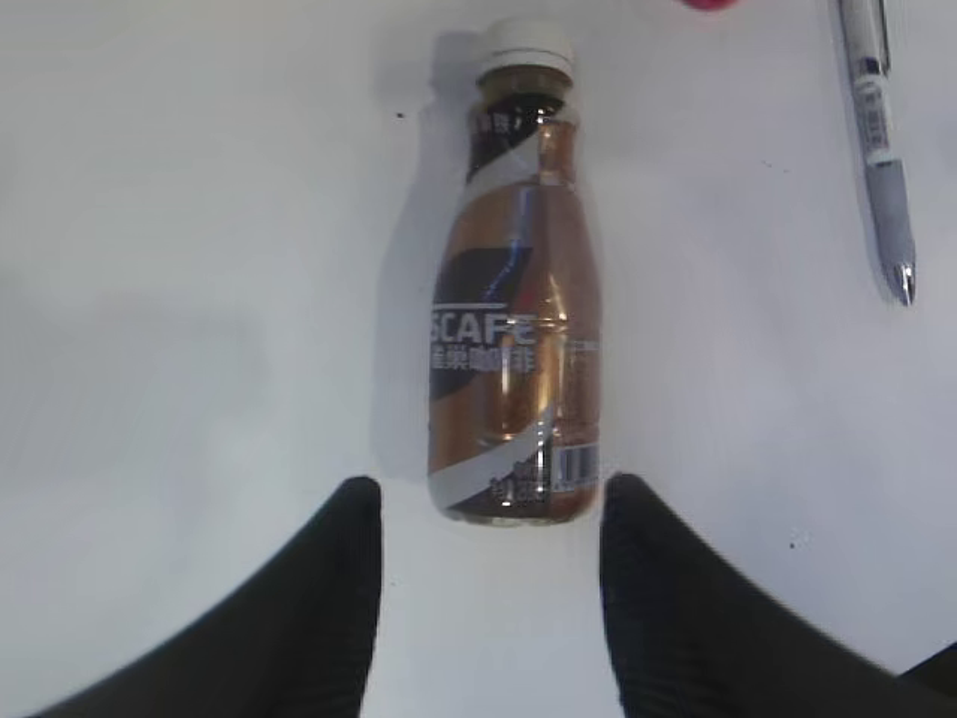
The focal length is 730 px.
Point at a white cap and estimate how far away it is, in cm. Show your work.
Location: (516, 41)
Opposite edges: (481, 45), (572, 47)
Size in pixels = sqrt((572 - 481)^2 + (47 - 45)^2) = 91 px
Real size: about 3.1 cm
Distance from the camera = focal length * real size / size in pixels = 730 * 3.1 / 91 = 24.9 cm
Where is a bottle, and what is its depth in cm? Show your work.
Location: (516, 305)
Opposite edges: (440, 270), (596, 272)
Size in pixels = sqrt((596 - 440)^2 + (272 - 270)^2) = 156 px
Real size: about 5.1 cm
Distance from the camera = focal length * real size / size in pixels = 730 * 5.1 / 156 = 23.9 cm
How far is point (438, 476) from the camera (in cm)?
23.6
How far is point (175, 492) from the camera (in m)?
0.28
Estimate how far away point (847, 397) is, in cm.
28.9
